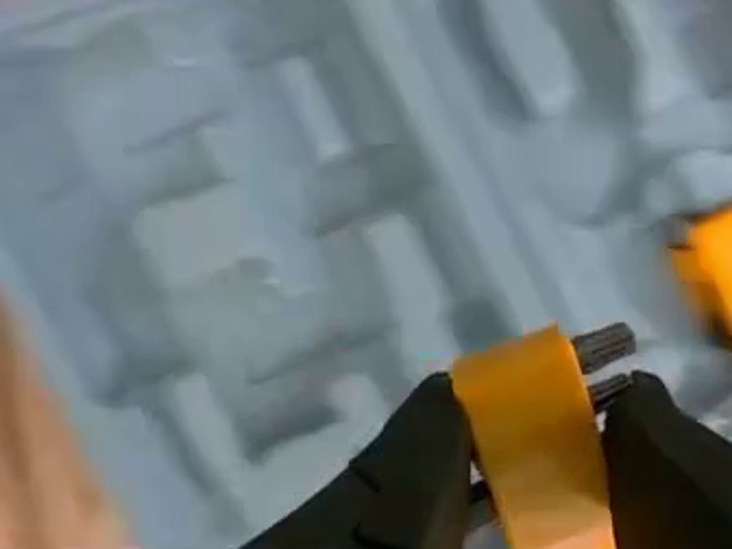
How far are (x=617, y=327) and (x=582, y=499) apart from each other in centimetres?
2.6

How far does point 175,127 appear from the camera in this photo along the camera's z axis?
0.691 feet

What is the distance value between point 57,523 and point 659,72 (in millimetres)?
228

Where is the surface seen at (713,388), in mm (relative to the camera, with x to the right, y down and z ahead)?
(113, 37, 216)

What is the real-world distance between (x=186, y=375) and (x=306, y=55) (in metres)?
0.10

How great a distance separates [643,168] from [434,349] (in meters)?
0.10

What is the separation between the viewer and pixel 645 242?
8.73 inches

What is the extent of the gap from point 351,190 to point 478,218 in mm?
40

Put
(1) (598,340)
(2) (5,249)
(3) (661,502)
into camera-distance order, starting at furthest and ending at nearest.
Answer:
(2) (5,249), (1) (598,340), (3) (661,502)

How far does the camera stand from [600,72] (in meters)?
0.23

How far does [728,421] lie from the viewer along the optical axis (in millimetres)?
211

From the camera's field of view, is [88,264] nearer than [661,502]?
No

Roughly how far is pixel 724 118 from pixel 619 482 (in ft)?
0.61

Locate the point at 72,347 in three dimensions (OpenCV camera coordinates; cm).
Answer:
(-7.5, 1.9, 19.9)

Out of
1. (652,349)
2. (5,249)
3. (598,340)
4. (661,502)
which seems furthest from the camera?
(652,349)

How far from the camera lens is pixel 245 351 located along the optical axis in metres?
0.21

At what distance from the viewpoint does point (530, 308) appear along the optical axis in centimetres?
21.5

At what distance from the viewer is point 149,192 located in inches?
8.17

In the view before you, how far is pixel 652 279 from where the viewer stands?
22.2 cm

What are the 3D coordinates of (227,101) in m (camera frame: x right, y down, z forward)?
(-0.038, -0.049, 0.213)

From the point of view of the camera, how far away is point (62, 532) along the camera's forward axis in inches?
8.03

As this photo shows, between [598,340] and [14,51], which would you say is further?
[14,51]

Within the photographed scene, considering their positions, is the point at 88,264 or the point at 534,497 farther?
the point at 88,264
